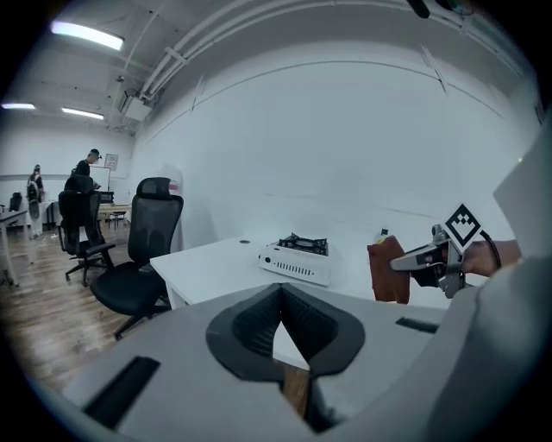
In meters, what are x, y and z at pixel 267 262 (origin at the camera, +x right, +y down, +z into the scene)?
(-0.034, 0.151, 0.463)

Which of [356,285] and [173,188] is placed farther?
[173,188]

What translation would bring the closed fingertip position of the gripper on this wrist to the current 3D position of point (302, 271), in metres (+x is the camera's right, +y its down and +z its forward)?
(0.077, 0.118, 0.309)

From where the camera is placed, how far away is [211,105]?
1037 mm

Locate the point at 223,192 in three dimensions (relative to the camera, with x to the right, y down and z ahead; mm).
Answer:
(-426, -223, 987)

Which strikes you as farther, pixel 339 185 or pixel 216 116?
pixel 216 116

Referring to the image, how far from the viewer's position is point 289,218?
30.90 inches

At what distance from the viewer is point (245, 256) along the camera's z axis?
586mm

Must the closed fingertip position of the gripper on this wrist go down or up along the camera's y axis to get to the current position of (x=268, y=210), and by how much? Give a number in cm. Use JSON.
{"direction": "up", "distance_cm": 12.2}

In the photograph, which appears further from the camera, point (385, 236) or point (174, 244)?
point (174, 244)

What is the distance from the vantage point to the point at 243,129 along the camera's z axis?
88.4cm

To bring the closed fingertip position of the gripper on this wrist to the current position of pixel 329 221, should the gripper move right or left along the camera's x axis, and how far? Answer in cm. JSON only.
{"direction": "right", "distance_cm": 28.0}

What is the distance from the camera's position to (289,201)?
778 mm

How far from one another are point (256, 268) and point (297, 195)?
0.475m

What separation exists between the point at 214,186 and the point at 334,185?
36.51 inches

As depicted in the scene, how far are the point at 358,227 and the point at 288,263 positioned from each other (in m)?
0.458

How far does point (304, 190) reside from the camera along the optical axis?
739 millimetres

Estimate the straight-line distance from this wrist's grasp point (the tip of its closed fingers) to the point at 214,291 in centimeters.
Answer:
31.7

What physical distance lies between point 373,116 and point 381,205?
526mm

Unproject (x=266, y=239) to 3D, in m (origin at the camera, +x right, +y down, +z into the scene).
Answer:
(-0.073, 0.125, 0.857)

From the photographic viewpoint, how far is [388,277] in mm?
207

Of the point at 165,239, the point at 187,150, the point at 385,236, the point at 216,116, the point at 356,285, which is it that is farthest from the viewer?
the point at 187,150

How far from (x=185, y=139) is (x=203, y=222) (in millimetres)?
1074

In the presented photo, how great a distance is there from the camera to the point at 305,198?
739mm

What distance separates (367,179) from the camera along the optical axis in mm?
594

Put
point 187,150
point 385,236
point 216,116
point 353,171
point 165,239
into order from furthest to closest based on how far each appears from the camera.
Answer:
1. point 187,150
2. point 216,116
3. point 165,239
4. point 353,171
5. point 385,236

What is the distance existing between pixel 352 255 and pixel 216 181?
1.119m
